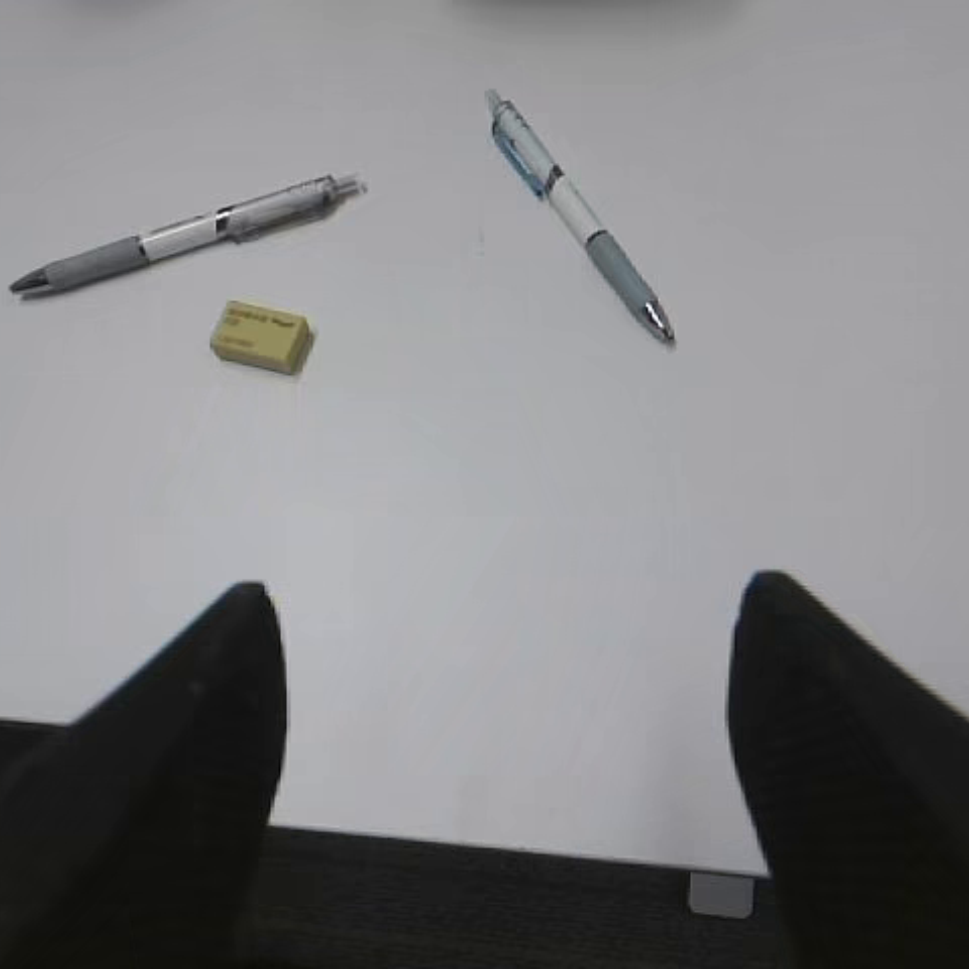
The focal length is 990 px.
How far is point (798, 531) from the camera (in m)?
0.354
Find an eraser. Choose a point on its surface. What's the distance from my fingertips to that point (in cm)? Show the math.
Where the fingertips would meet: at (510, 654), depth ≈ 12.1 cm
Eraser: at (263, 338), depth ≈ 38.2 cm
Forward = object depth - fingertip depth = 38.2 - 12.1 = 26.1 cm
Right of the fingertips ≈ -9.8 cm
Down from the fingertips ≈ -6.7 cm
Distance = √(forward² + right² + down²) = √(26.1² + (-9.8)² + (-6.7)²) = 28.7 cm
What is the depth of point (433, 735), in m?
0.326
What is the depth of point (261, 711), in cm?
10.9
